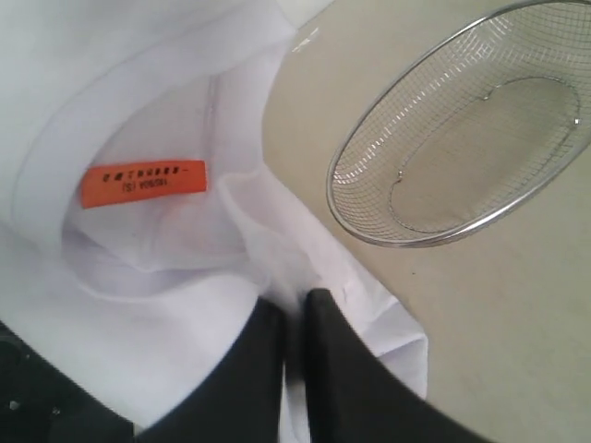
(1) Please report the distance between the lens and the point at (577, 99).
A. 74 in B. 17 in C. 45 in D. 28 in
Solution: B. 17 in
(2) Please report the distance between the lens and the point at (398, 69).
A. 34 in B. 48 in C. 24 in
Solution: C. 24 in
(3) Please report the distance between the lens and the point at (376, 285).
A. 30 in B. 53 in C. 9 in D. 17 in
Solution: D. 17 in
(4) Please report the distance between the lens and the point at (405, 35).
A. 41 in B. 26 in
Solution: B. 26 in
